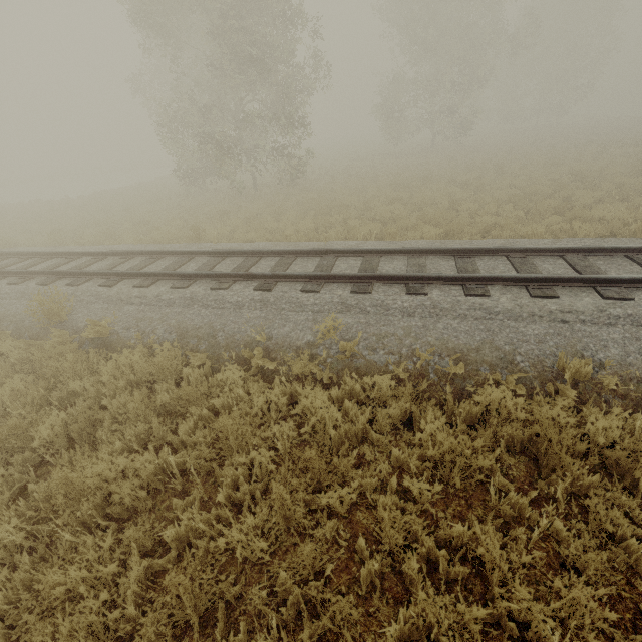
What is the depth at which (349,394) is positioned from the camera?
4.90 m

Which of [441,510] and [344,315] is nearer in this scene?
[441,510]

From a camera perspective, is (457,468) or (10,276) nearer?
(457,468)

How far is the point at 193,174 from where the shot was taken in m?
20.4

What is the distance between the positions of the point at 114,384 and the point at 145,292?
3.00 metres

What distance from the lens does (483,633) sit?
2.65 m

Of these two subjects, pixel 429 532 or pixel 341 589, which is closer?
pixel 341 589

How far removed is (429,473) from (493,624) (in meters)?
1.25

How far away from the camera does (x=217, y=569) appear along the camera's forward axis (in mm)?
2926

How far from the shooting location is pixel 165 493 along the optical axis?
398cm

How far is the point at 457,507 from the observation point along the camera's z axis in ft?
11.5

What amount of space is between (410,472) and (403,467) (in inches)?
3.8

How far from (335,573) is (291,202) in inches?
639

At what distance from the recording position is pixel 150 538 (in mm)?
3369

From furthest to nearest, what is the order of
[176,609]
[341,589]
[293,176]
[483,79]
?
[483,79] > [293,176] > [341,589] > [176,609]

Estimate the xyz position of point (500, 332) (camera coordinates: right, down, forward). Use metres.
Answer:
(2.89, 0.19, 5.18)

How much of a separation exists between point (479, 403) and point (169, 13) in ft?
70.8

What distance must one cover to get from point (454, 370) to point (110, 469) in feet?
15.8

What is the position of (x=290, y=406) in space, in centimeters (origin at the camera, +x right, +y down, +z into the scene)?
(-47, 132, 495)

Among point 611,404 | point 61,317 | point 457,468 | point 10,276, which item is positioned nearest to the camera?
point 457,468

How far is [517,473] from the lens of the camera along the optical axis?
3.75 metres

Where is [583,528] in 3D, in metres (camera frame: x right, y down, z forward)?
(2.63, 2.08, 3.22)

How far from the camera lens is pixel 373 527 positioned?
342cm
